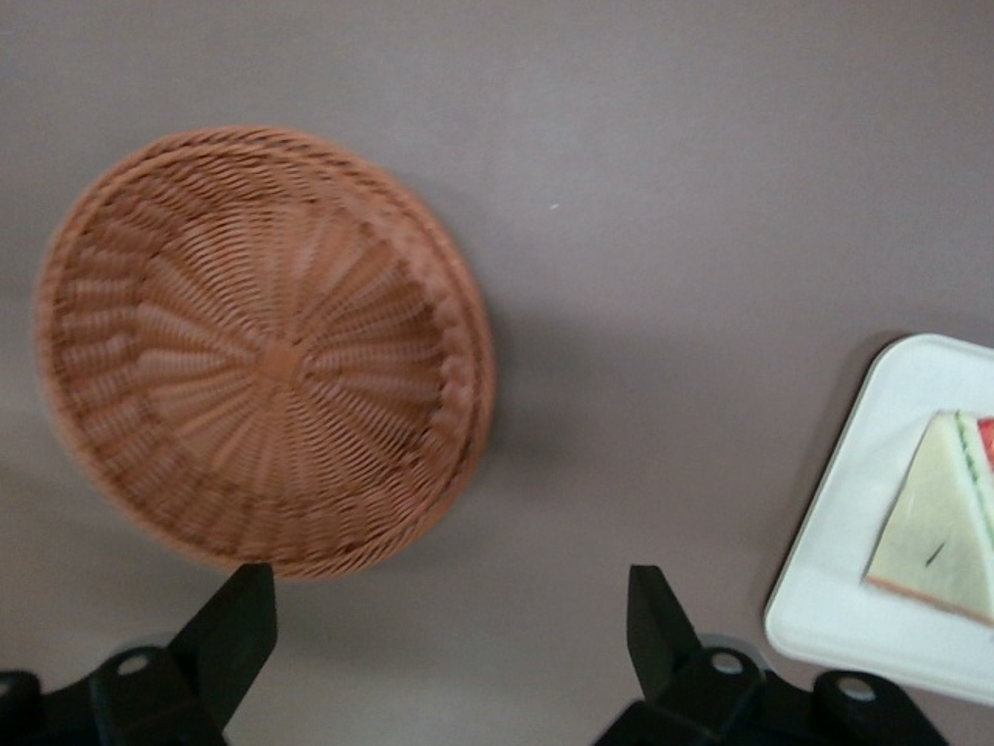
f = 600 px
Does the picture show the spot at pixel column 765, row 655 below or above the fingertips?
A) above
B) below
B

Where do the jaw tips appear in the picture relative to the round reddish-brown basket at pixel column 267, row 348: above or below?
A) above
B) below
B

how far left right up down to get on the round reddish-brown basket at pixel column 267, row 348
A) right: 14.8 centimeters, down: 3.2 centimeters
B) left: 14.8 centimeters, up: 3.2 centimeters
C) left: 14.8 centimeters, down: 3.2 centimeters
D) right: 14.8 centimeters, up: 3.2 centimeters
B

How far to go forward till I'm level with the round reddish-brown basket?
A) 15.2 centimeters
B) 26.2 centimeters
B

